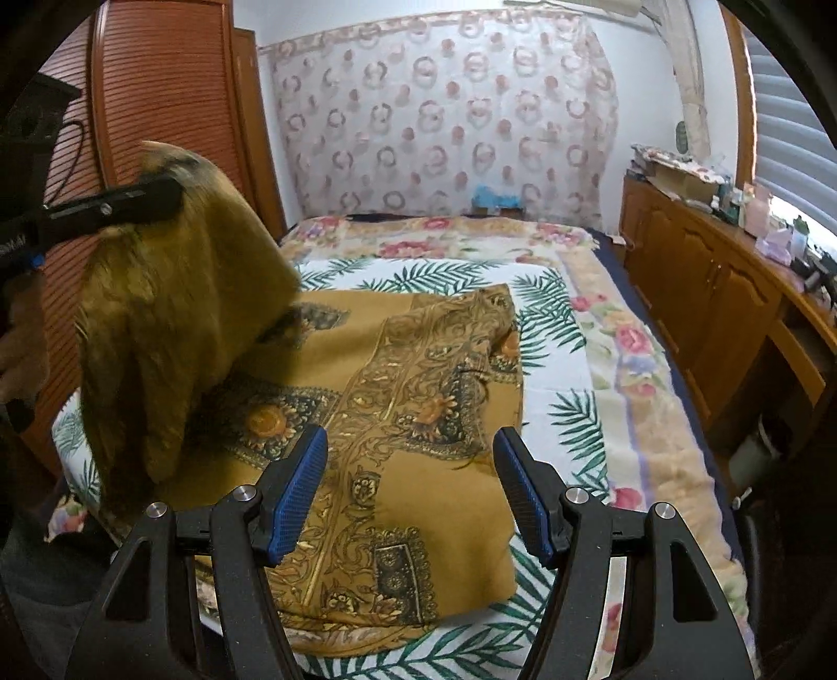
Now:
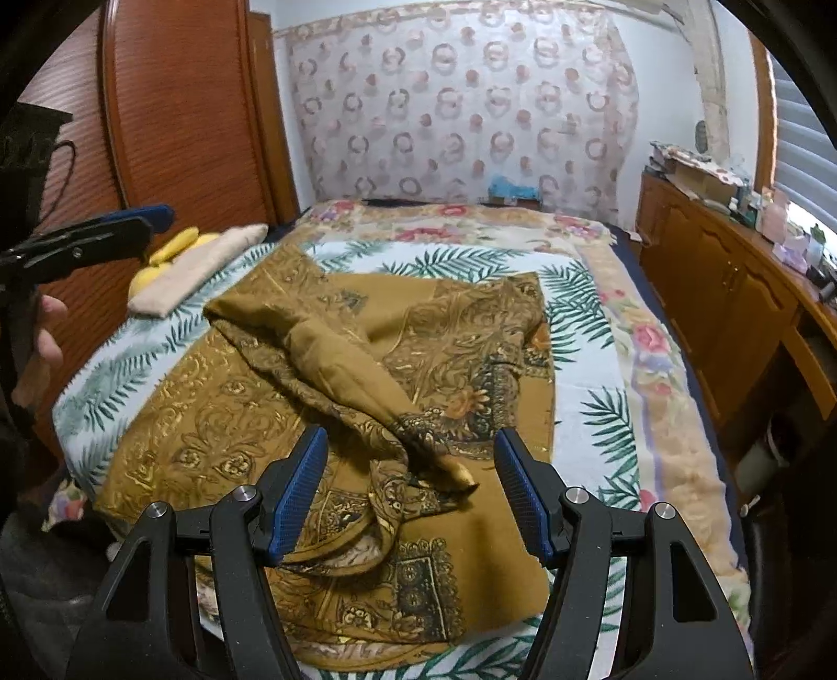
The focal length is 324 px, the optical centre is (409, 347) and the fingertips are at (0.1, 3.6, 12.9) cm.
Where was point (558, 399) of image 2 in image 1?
[526, 403]
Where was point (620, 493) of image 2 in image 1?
[588, 488]
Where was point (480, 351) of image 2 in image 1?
[450, 362]
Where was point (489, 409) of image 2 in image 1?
[457, 414]
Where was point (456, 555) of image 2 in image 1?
[428, 543]
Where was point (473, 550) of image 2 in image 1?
[444, 538]
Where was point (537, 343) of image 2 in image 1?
[507, 351]
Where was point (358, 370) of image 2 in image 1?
[336, 382]
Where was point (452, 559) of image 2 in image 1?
[426, 546]
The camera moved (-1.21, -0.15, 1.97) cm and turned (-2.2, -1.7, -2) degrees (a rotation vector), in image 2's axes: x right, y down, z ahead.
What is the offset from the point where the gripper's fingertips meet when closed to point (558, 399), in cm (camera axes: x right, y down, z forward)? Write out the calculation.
Same point in image 1: (526, 403)
Lens distortion: too large to triangulate
Estimated depth ~ 21.9 cm
Right of the camera ~ 11.0 cm
Down from the camera ~ 3.9 cm
From the fingertips = (right, down, depth) - fingertips = (11.0, 3.9, 21.9) - (0.1, 3.6, 12.9) = (10.9, 0.3, 9.0) cm
Between the fingers? no
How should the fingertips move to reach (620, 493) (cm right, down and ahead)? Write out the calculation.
Same point in image 1: (588, 488)
Lens distortion: too large to triangulate
Estimated depth ~ 15.5 cm
Right of the camera ~ 13.2 cm
Down from the camera ~ 9.2 cm
From the fingertips = (right, down, depth) - fingertips = (13.2, 9.2, 15.5) - (0.1, 3.6, 12.9) = (13.1, 5.6, 2.6) cm
Between the fingers? no
